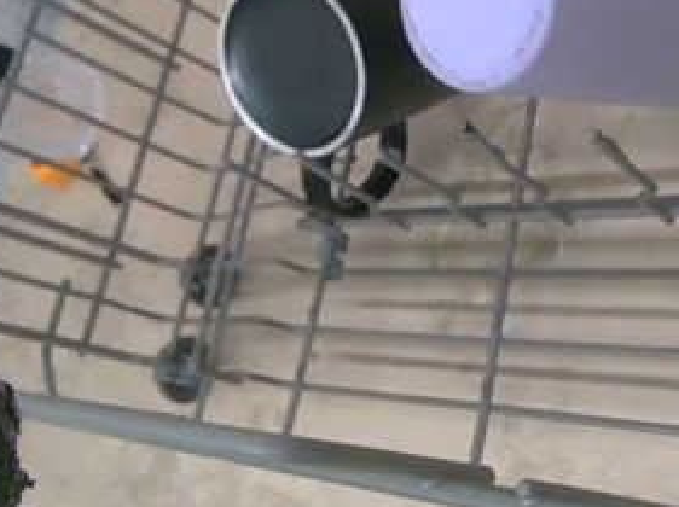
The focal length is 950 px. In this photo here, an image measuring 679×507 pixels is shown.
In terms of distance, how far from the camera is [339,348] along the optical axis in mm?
496

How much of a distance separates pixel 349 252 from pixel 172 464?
159mm

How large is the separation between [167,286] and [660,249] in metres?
0.335

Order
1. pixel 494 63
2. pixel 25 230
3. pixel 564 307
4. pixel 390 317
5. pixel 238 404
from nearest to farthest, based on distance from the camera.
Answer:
pixel 494 63 < pixel 564 307 < pixel 390 317 < pixel 238 404 < pixel 25 230

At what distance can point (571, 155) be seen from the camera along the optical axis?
0.426 meters

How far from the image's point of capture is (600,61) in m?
0.291

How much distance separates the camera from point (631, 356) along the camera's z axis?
0.378m

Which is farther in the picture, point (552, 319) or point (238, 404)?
point (238, 404)

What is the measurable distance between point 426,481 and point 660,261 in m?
0.188

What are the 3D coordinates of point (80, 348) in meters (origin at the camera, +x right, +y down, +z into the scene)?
(-0.128, 0.046, 0.511)

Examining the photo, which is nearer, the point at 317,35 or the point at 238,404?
the point at 317,35

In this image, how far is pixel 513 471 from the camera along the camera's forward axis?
402mm

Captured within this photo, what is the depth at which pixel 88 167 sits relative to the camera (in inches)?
28.95

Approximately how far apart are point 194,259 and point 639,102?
303mm

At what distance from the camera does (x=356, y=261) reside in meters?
0.503

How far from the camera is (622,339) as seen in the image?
38.3 cm

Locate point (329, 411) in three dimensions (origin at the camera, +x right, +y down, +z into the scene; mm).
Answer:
(-3, 76, 487)

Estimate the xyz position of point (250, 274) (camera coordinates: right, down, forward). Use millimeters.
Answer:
(-49, 10, 559)

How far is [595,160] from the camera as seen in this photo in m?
0.415

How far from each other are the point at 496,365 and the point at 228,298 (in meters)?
0.217

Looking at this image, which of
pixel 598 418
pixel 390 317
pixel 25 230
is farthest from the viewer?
pixel 25 230

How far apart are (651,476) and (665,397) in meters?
0.030
